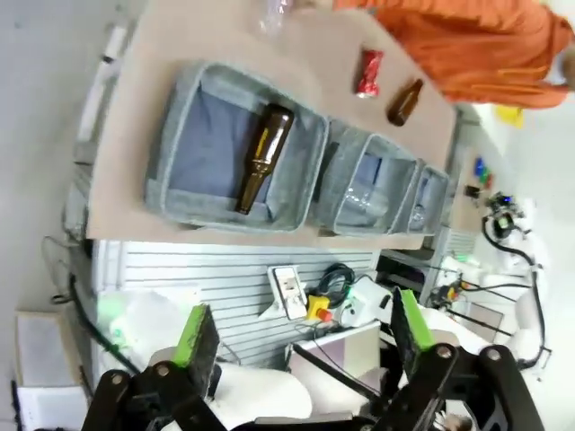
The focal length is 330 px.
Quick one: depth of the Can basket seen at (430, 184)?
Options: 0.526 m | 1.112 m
1.112 m
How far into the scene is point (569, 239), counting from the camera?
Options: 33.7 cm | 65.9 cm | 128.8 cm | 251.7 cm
251.7 cm
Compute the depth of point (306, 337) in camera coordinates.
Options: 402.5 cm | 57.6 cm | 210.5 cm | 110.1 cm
110.1 cm
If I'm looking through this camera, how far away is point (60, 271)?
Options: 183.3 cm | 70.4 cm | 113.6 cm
113.6 cm
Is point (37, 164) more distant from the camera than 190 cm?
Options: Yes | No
No
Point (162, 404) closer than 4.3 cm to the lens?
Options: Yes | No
No
